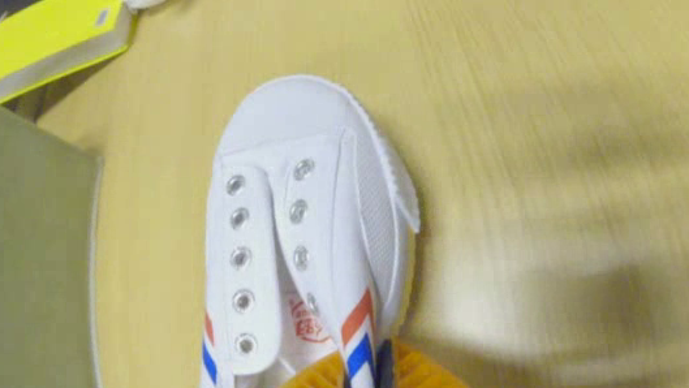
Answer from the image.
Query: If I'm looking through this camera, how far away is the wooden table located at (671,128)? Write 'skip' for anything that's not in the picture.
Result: The camera's distance to the wooden table located at (671,128) comes out to 14.9cm.
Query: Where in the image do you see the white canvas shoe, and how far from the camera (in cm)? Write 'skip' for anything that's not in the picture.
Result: (302,219), 14.5cm
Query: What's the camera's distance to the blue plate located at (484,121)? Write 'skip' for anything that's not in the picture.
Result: skip
